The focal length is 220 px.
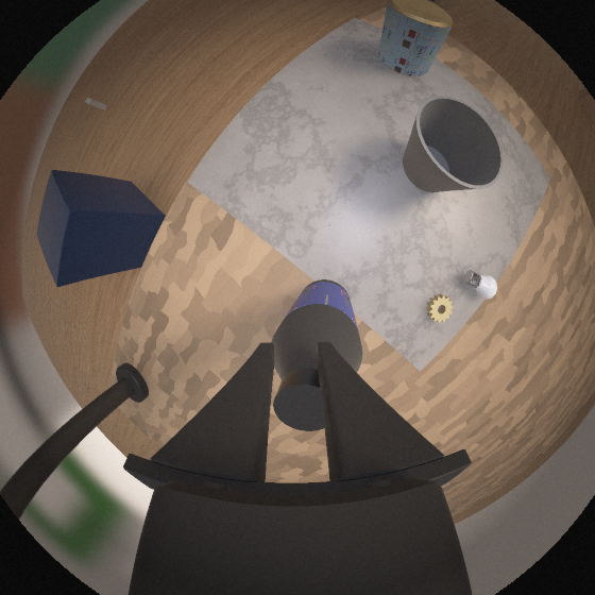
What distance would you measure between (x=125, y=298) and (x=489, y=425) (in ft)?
6.329

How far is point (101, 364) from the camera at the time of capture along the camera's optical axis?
158.3 centimetres

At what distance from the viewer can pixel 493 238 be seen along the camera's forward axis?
0.200m

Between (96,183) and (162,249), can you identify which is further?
(96,183)

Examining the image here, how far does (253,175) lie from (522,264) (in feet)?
1.269

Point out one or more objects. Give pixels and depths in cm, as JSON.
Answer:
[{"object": "bulb", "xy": [481, 284], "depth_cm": 19.7}, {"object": "bottle", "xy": [301, 351], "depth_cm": 11.5}, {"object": "cup", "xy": [452, 148], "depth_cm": 16.5}, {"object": "gear", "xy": [442, 311], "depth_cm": 22.9}]

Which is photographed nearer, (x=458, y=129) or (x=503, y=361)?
(x=458, y=129)

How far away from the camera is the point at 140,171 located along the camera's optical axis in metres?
1.037

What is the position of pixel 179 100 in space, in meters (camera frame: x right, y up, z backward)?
(-0.767, 1.275, -0.882)

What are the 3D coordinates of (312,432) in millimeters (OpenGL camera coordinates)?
(25, -219, -313)

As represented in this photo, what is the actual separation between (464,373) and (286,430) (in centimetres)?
29.5

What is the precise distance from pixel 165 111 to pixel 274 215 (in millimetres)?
1572

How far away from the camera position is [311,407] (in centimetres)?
9.1

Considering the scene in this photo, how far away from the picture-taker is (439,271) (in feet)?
0.740

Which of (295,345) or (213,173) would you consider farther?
(213,173)

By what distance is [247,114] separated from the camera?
0.213 metres

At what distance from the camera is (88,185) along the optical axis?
2.172 feet

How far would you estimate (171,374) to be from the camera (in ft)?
1.096
